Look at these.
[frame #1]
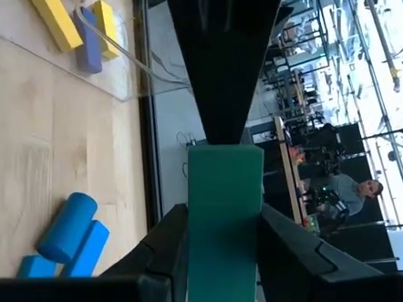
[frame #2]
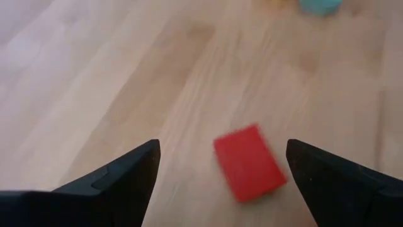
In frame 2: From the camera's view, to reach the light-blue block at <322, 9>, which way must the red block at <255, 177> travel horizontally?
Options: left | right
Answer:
right
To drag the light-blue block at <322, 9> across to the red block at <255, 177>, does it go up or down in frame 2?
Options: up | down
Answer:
down
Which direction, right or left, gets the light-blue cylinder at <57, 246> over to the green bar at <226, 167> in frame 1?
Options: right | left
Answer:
right
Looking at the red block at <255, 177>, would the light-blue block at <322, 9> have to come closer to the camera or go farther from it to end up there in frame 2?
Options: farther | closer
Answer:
closer
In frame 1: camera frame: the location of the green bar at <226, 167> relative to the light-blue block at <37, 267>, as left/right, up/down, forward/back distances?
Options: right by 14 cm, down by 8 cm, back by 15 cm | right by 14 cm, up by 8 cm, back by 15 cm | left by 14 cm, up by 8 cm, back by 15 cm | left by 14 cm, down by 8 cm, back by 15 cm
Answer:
right by 14 cm, up by 8 cm, back by 15 cm
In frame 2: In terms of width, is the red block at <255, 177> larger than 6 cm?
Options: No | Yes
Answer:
No
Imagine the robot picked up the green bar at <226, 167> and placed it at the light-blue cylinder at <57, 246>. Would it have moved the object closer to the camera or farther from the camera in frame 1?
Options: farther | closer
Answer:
farther
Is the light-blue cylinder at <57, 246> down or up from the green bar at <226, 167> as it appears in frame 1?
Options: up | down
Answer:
down
